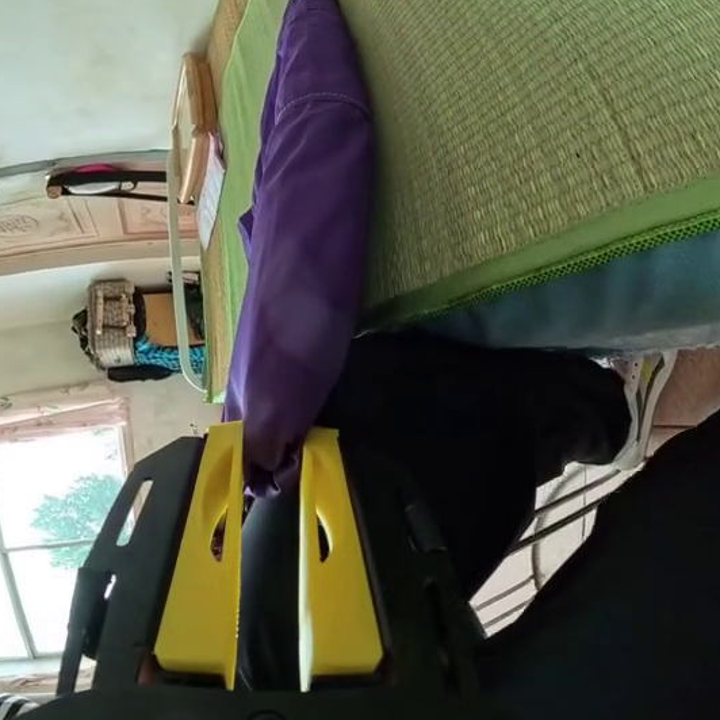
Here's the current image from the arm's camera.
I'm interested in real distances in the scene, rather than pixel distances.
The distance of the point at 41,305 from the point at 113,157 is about 1.69 m.
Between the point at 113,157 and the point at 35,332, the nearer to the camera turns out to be the point at 113,157.
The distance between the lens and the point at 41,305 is 2.09 m.
